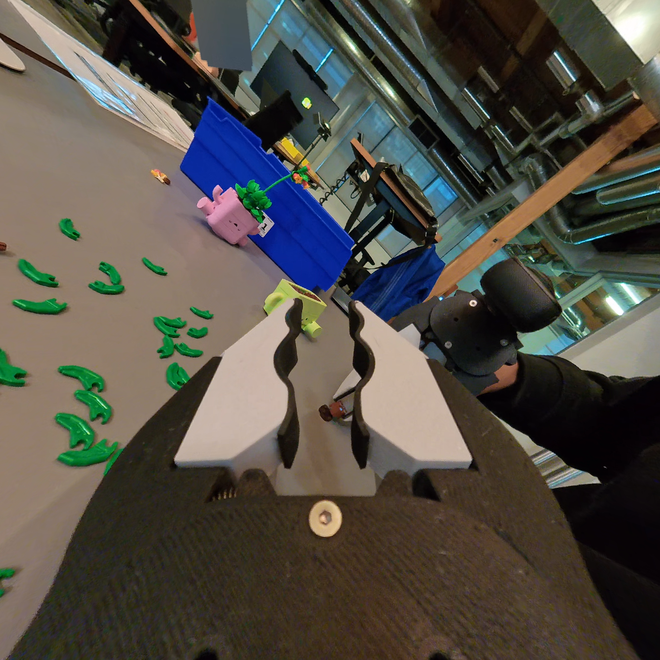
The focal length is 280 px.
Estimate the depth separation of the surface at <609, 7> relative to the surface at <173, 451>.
1585 millimetres

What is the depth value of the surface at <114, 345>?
155 millimetres

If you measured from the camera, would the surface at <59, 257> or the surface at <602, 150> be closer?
the surface at <59, 257>

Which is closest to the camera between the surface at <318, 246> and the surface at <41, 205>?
the surface at <41, 205>

